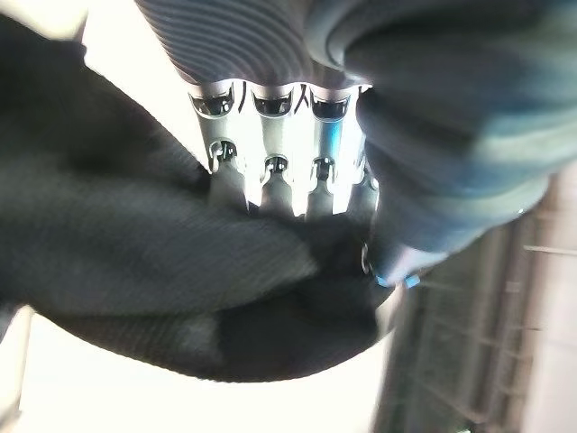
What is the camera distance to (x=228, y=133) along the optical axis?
107mm

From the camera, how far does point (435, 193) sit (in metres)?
0.06

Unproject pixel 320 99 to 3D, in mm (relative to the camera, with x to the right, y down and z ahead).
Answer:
(9, -49, 104)

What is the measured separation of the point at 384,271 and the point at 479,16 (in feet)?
0.21

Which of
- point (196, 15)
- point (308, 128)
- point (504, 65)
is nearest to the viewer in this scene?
point (504, 65)

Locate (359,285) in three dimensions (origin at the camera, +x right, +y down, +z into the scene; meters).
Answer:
(0.021, 0.017, 0.092)

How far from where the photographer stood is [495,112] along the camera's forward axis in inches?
1.88

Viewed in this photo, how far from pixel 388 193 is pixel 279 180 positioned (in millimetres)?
55

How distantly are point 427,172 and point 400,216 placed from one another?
16 mm

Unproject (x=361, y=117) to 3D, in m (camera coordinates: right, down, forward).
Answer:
(0.016, -0.028, 0.070)

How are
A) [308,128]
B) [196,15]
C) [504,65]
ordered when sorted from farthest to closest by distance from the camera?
1. [308,128]
2. [196,15]
3. [504,65]

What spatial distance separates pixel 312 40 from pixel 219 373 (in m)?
0.09

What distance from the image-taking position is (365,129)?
0.07 meters

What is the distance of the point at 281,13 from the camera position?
0.07 meters

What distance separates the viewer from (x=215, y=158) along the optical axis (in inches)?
4.26

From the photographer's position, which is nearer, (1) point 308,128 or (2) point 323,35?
(2) point 323,35

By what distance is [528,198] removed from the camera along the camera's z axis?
0.208 feet

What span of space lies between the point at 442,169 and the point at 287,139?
71 millimetres

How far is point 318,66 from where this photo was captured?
84mm

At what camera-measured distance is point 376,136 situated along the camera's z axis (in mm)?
67

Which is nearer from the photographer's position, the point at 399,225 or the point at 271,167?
the point at 399,225
